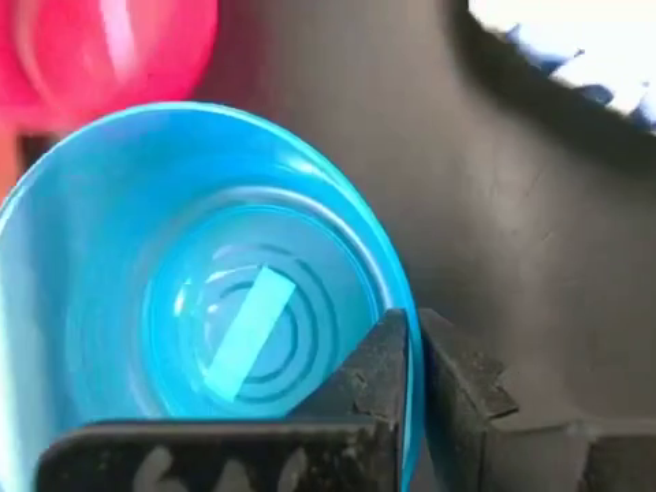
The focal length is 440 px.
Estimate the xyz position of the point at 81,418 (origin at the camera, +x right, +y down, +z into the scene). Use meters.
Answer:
(-0.072, 0.051, 0.135)

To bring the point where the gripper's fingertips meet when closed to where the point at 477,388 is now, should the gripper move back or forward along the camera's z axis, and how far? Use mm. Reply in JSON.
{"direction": "back", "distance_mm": 44}

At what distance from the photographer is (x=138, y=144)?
126mm

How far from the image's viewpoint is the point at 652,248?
151mm

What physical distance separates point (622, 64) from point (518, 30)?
0.032 metres

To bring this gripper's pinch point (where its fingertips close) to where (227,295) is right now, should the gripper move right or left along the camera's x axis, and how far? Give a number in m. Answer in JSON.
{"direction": "left", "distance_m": 0.051}

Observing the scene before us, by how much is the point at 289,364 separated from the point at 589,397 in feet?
0.366

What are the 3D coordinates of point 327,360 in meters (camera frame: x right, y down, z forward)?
(0.000, 0.034, 0.133)

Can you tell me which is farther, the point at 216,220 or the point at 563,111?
the point at 563,111

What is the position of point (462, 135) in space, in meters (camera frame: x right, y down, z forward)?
(0.053, -0.043, 0.170)

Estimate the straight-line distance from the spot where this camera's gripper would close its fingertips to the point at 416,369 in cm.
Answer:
1.9

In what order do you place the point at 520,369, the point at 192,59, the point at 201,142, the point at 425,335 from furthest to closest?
the point at 192,59 → the point at 520,369 → the point at 201,142 → the point at 425,335

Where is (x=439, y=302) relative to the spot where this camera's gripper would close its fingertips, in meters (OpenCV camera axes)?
(0.023, 0.002, 0.062)

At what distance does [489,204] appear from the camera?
167 mm

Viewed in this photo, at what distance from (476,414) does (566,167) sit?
0.439 ft

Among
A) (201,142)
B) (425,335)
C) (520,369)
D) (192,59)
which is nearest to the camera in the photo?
(425,335)

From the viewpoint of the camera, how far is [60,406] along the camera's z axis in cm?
13.4

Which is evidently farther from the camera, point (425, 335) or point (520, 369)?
point (520, 369)

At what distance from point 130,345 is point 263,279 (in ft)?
0.155

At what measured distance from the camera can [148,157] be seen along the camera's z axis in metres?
0.129

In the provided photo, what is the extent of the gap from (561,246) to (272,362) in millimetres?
113

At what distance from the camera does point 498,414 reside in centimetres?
5.7

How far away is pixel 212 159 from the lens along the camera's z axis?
12.9 centimetres

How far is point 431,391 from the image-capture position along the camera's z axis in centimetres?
8.3

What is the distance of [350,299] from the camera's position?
13.2 cm

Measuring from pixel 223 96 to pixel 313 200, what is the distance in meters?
0.094
